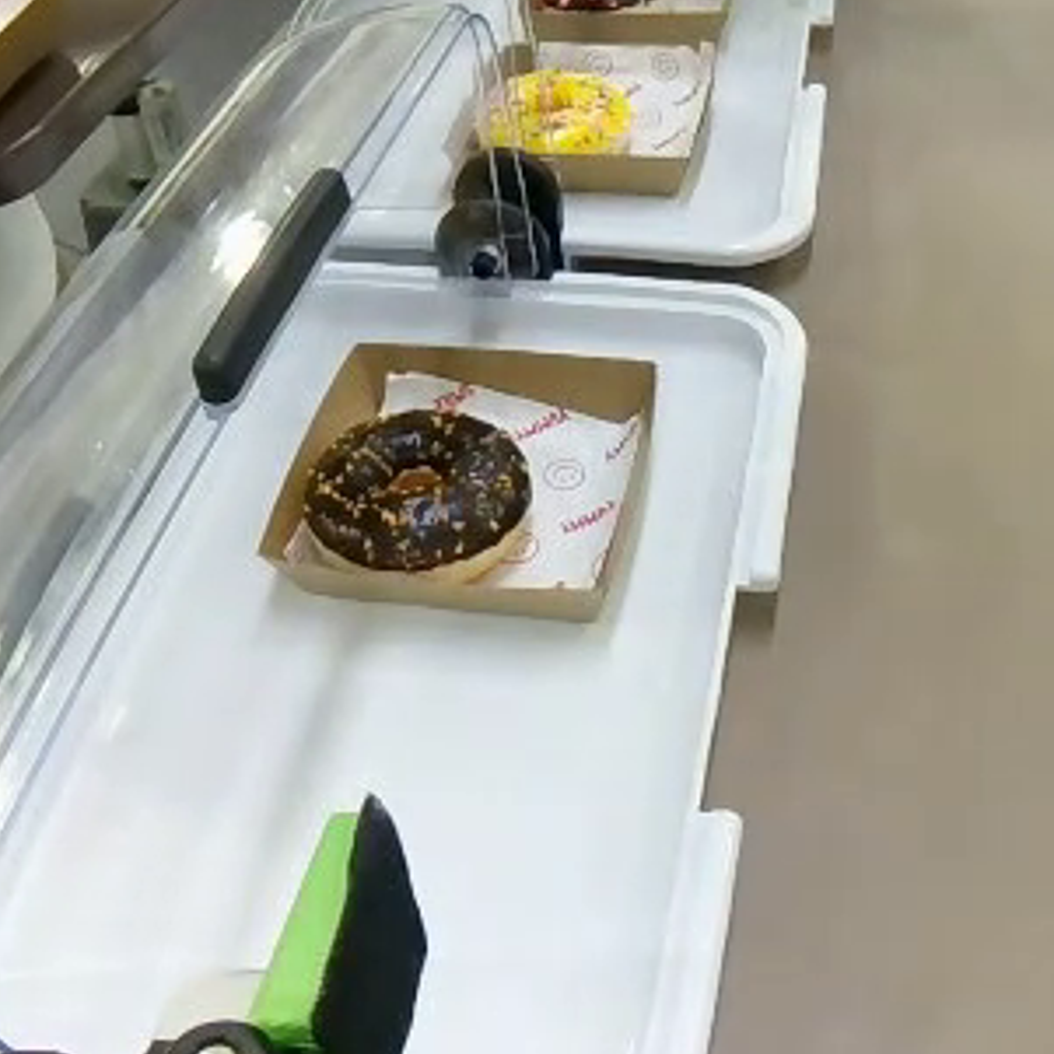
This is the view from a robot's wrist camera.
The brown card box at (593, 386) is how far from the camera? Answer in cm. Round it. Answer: About 56 cm.
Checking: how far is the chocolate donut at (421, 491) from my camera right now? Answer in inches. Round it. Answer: About 20 in.
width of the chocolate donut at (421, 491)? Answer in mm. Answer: About 91 mm.
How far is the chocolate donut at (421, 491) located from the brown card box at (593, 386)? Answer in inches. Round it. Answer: About 4 in.
